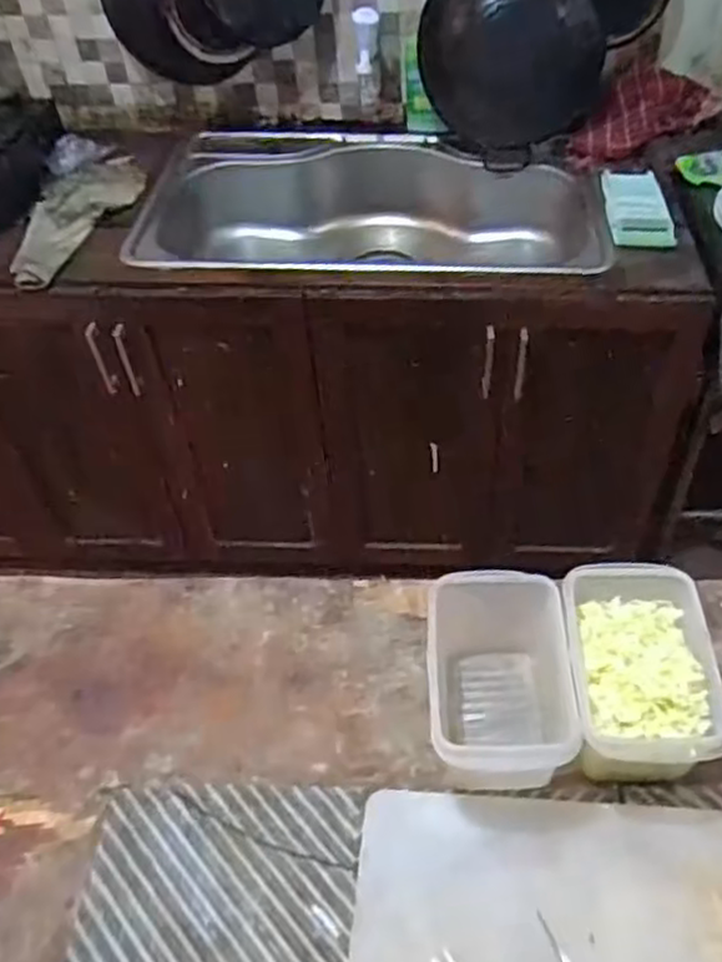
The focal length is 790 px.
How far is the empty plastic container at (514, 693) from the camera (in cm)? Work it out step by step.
Opposite edges: (504, 571), (504, 790)
Physical span ≈ 17.5 cm
Span in pixels = 790 − 571 = 219 px
Distance from the camera = focal length × physical span / span in pixels = 790 × 17.5 / 219 = 63.1 cm
